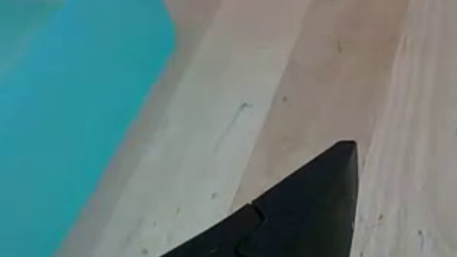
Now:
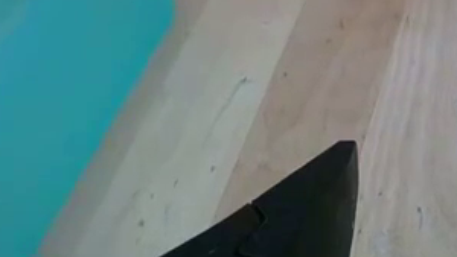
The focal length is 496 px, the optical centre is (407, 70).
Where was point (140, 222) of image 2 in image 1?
[144, 250]
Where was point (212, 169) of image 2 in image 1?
[214, 195]
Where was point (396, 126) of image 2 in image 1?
[396, 149]
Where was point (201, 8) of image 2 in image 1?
[202, 34]
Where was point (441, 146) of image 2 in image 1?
[440, 167]
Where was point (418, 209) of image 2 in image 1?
[418, 231]
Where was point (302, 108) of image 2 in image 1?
[302, 132]
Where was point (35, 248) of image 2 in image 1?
out of view
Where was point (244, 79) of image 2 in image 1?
[245, 105]
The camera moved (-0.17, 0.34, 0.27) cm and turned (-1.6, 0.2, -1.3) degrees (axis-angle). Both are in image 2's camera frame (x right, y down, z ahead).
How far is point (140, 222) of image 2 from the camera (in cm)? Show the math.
Match in image 1: (144, 250)
Lens distortion: small
With the camera's turn undone = (144, 250) rotated by (1.6, -0.2, 1.3) degrees = (140, 229)
Parallax in y = 229 - 222 = 7 px, too small to triangulate
Depth by eye: about 18.2 cm
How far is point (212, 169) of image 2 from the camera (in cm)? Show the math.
Match in image 1: (214, 195)
Lens distortion: small
With the camera's turn undone = (214, 195) rotated by (1.6, -0.2, 1.3) degrees = (211, 176)
Parallax in y = 176 - 169 = 7 px, too small to triangulate
Depth by eye: about 19.1 cm
